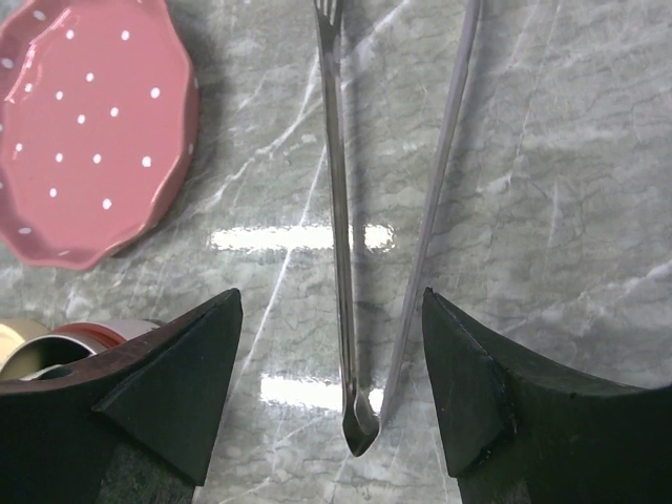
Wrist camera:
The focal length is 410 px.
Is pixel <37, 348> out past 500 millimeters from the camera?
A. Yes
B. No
B
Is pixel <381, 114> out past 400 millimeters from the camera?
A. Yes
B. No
B
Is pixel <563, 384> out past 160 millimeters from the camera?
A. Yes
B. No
B
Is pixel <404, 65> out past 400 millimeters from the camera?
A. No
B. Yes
A
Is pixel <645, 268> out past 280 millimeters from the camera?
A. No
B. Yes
A
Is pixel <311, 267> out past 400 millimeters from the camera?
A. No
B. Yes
A
